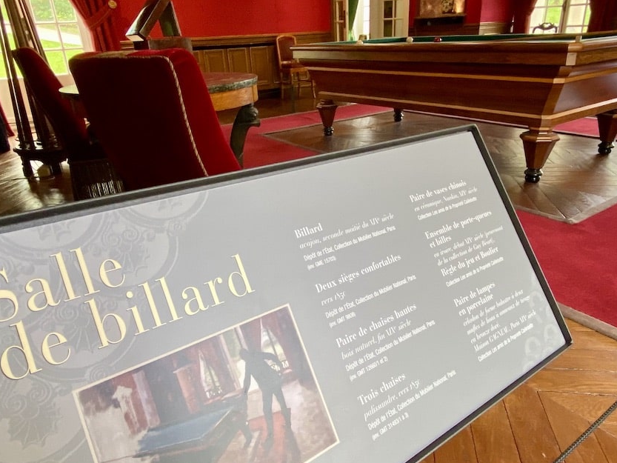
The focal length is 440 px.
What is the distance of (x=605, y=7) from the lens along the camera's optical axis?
652cm

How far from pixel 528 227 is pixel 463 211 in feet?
5.78

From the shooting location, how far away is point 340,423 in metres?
0.60

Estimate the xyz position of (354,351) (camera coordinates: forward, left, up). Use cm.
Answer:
(63, -7, -17)

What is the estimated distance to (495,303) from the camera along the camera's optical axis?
0.78m

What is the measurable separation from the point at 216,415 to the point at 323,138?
4.03 metres

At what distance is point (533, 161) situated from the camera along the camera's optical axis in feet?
9.38

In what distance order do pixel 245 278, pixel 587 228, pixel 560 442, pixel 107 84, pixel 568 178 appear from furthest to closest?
pixel 568 178
pixel 587 228
pixel 107 84
pixel 560 442
pixel 245 278

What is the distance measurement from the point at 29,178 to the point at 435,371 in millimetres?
3838

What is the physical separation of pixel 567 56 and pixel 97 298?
8.65 ft

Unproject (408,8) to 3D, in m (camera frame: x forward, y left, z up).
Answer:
(7.43, -1.72, 3.82)

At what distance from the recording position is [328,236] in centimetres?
64

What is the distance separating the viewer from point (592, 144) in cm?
381

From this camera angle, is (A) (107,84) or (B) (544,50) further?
(B) (544,50)

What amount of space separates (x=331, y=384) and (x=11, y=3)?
378 cm

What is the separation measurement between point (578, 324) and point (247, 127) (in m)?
1.63

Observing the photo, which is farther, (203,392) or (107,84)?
(107,84)

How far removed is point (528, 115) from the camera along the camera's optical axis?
273cm

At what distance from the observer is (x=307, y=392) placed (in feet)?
1.90

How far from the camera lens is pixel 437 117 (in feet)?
17.0

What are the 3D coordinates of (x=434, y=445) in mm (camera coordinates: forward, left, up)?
(657, -189, -320)

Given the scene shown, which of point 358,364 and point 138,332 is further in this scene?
point 358,364

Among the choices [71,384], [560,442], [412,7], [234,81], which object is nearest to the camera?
[71,384]
